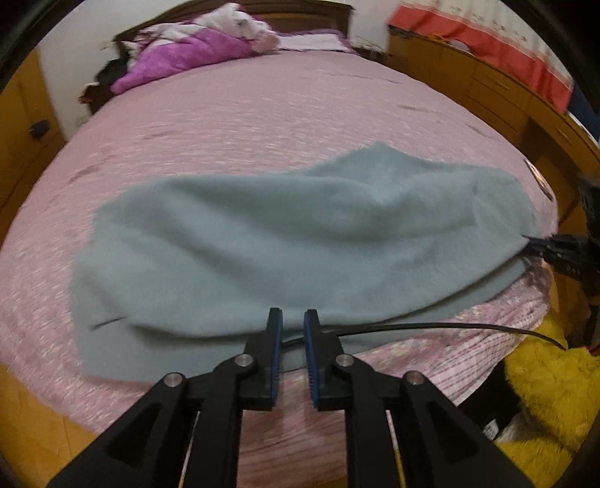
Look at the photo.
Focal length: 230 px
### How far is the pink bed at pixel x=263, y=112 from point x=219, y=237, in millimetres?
Close to 275 millimetres.

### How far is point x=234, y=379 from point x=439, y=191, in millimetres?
Close to 235 millimetres.

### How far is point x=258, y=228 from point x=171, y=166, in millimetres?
Close to 172 millimetres.

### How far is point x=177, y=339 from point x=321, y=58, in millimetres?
Close to 1244 millimetres.

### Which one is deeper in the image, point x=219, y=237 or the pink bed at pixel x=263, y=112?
The pink bed at pixel x=263, y=112, it's more distant.

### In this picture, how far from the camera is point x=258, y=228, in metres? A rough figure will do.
0.17 metres.

